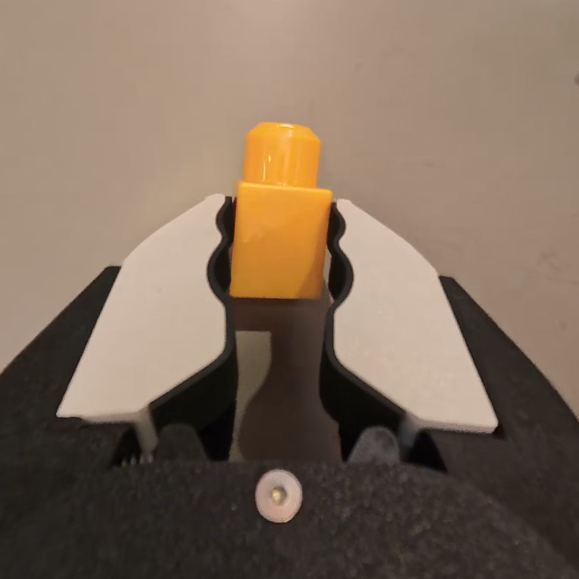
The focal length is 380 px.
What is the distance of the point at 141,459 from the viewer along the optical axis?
7.1 centimetres

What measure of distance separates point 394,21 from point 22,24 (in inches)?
7.68

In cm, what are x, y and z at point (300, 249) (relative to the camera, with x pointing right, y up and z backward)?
(0.3, 1.4, -12.7)

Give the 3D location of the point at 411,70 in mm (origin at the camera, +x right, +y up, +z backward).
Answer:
(70, 127, -206)

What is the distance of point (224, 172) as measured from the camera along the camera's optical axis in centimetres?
16.4

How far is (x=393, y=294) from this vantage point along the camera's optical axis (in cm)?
8.9

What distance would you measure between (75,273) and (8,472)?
0.097 m

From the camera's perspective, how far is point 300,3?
193 mm

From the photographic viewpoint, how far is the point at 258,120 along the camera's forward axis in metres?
0.173

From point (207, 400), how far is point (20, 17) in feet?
0.615

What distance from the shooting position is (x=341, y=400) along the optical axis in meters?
0.077

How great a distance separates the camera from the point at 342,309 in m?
0.084

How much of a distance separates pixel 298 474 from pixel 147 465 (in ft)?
0.067

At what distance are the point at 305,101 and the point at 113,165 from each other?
97 millimetres

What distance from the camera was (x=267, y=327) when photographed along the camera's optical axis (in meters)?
0.159

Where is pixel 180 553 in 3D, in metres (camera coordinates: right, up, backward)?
(-0.013, -0.030, -0.049)

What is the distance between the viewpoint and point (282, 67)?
182 mm
